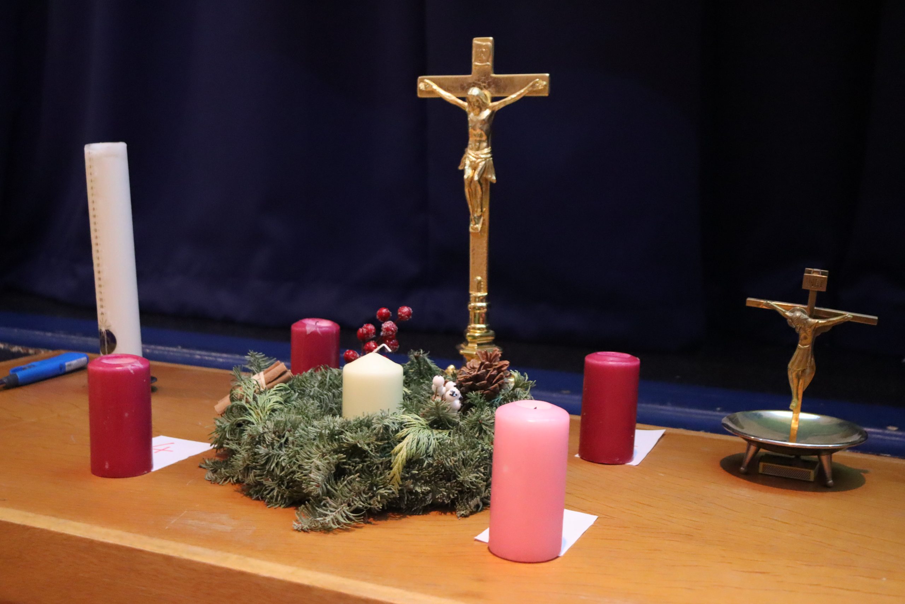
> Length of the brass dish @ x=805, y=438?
around 0.15m
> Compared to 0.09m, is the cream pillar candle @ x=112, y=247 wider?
nope
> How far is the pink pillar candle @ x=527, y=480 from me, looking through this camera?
around 1.15m
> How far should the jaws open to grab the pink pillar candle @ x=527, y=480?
around 0.06m
